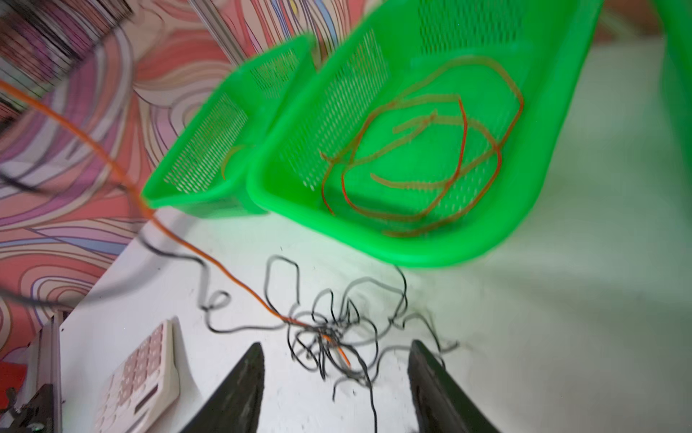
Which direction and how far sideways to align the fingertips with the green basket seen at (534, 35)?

right 245 mm

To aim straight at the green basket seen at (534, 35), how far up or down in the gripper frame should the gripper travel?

up 141 mm

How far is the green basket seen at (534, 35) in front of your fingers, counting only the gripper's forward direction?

300 mm

